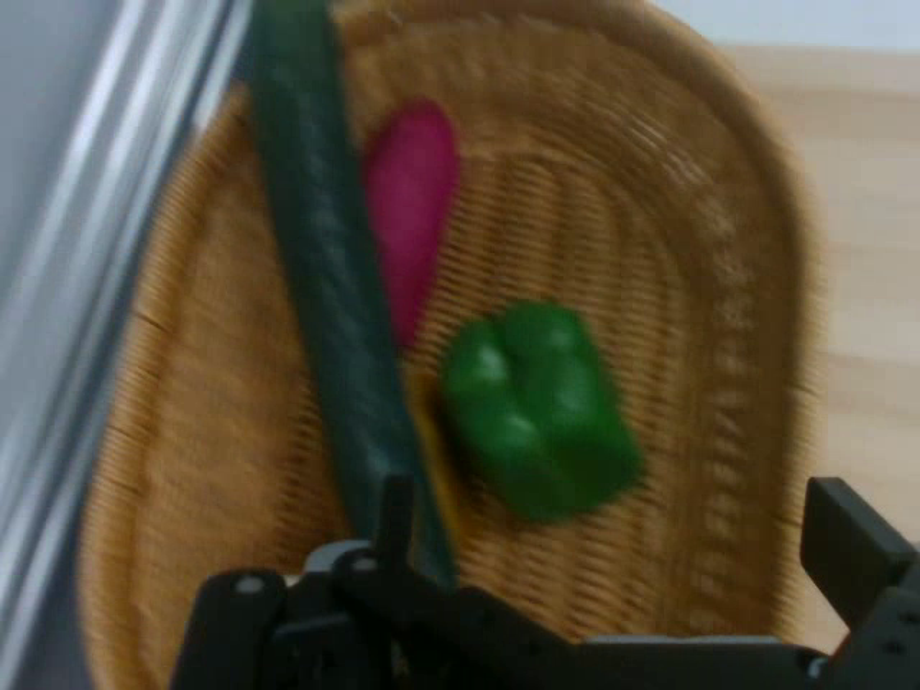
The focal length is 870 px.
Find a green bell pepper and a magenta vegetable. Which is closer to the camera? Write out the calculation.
Green bell pepper: at (539, 411), depth ≈ 31.4 cm
Magenta vegetable: at (408, 201), depth ≈ 37.2 cm
Comparison: 31.4 < 37.2
Closer to the camera: green bell pepper
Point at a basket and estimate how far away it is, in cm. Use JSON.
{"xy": [692, 217], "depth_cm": 37.2}
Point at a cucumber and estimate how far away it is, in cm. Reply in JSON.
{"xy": [324, 259], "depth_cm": 31.6}
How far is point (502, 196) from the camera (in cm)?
40.7
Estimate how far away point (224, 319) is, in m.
0.392
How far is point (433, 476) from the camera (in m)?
0.332
